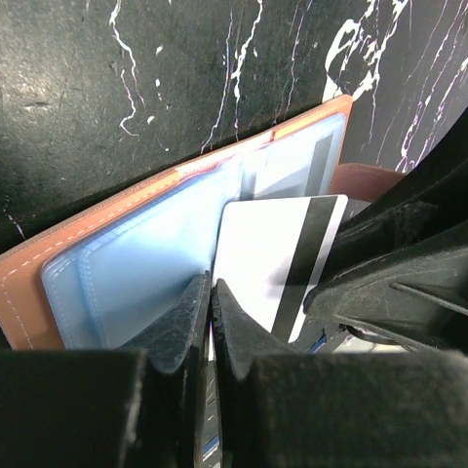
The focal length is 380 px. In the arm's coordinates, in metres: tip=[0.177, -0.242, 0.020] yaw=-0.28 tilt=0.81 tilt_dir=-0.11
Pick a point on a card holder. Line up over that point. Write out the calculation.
Card holder: at (120, 278)
Where the gripper would land: (196, 275)
Gap right in the picture ≈ -0.036 m
Gap up in the picture ≈ 0.034 m
Picture right, in the arm's axes = (cos(yaw), sin(yaw)) = (cos(-0.28), sin(-0.28)) = (0.961, -0.276)
Picture up, in the arm's axes = (-sin(yaw), cos(yaw)) = (0.276, 0.961)
Move = gap right × picture right + gap up × picture up = -0.036 × (0.961, -0.276) + 0.034 × (0.276, 0.961) = (-0.025, 0.043) m
New position = tip + move = (0.177, -0.242) + (-0.025, 0.043) = (0.152, -0.199) m
Distance to move = √((-0.025)² + 0.043²) = 0.050 m
Lined up before the move (within 0.02 m)? 0.050 ≥ 0.02, so no
